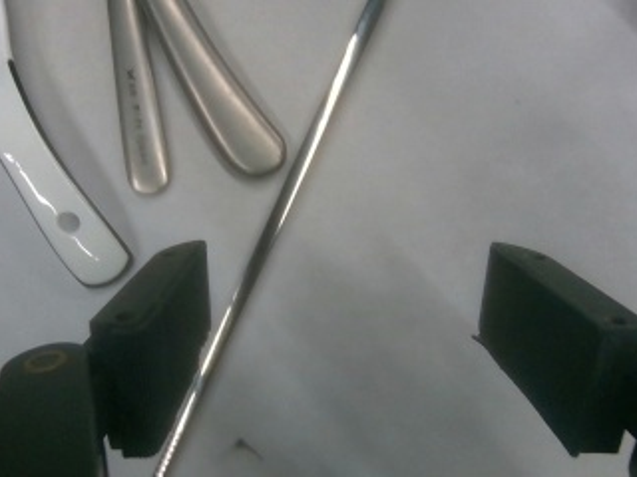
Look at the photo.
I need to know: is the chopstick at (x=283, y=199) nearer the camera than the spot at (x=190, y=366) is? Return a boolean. False
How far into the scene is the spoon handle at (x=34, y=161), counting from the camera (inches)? 4.7 inches.
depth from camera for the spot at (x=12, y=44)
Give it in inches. 5.3 inches.
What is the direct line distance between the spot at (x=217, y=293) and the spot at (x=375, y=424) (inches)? 2.4 inches.
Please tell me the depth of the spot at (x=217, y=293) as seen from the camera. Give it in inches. 5.1 inches.
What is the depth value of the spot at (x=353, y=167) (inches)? 5.3 inches.
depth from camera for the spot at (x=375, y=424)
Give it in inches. 5.1 inches.
